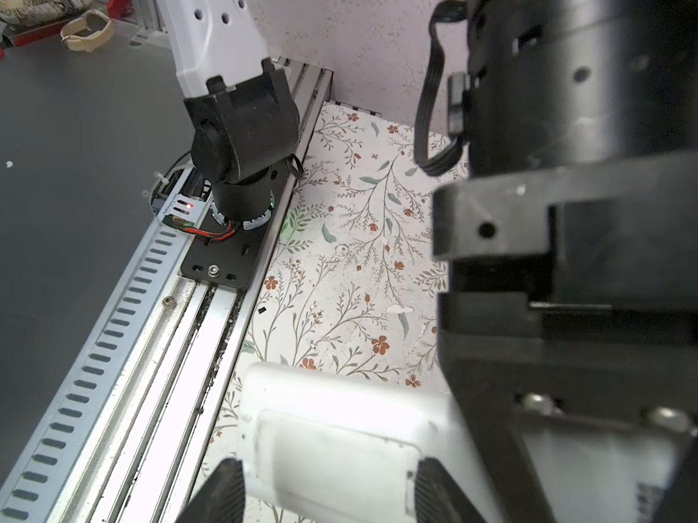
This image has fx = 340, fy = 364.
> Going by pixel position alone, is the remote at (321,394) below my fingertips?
no
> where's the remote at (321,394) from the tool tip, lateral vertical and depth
0.2 cm to the left; 0.3 cm up; 2.7 cm forward
